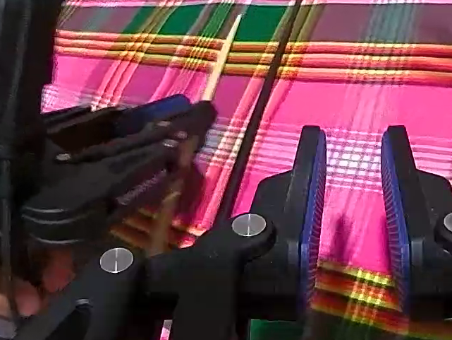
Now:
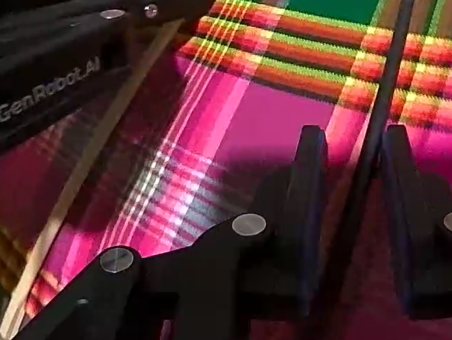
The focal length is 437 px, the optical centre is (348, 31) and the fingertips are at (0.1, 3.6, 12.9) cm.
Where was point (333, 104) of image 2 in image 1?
[249, 77]
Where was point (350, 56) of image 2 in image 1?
[259, 57]
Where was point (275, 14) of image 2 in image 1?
[225, 42]
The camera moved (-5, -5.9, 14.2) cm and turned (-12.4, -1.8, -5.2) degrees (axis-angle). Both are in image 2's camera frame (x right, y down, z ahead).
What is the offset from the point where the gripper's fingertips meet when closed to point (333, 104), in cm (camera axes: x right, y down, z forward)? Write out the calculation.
Same point in image 1: (249, 77)
Lens distortion: small
With the camera's turn undone = (249, 77) rotated by (12.4, 1.8, 5.2) degrees = (264, -26)
Shift in y = -26 - 104 = -130 px
Pixels from centre = -26 - 31 = -57 px
Depth = (focal length * move down - pixels from centre * move ahead) / shift = (437 * (-5.9) - (-57) * 14.2) / (-130) = (-2578.3 - (-809.4)) / (-130) = -1768.9 / (-130) = 13.6 cm
Right of the camera = (x - centre x) * depth / focal length = (333 - 348) * 13.6 / 437 = -0.5 cm
Down from the camera = (y - centre y) * depth / focal length = (104 - 31) * 13.6 / 437 = 2.3 cm
From the fingertips = (right, down, depth) - fingertips = (-0.5, 2.3, 13.6) - (0.1, 3.6, 12.9) = (-0.6, -1.3, 0.7) cm
Is that point where the fingertips would close? maybe
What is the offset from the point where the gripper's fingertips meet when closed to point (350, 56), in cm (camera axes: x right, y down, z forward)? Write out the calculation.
Same point in image 1: (259, 57)
Lens distortion: small
With the camera's turn undone = (259, 57) rotated by (12.4, 1.8, 5.2) degrees = (275, -46)
Shift in y = -46 - 56 = -102 px
Pixels from centre = -46 - 31 = -77 px
Depth = (focal length * move down - pixels from centre * move ahead) / shift = (437 * (-5.9) - (-77) * 14.2) / (-102) = (-2578.3 - (-1093.4)) / (-102) = -1484.9 / (-102) = 14.6 cm
Right of the camera = (x - centre x) * depth / focal length = (350 - 348) * 14.6 / 437 = 0.1 cm
Down from the camera = (y - centre y) * depth / focal length = (56 - 31) * 14.6 / 437 = 0.8 cm
From the fingertips = (right, down, depth) - fingertips = (0.1, 0.8, 14.6) - (0.1, 3.6, 12.9) = (0.0, -2.8, 1.7) cm
Is that point where the fingertips would close? no
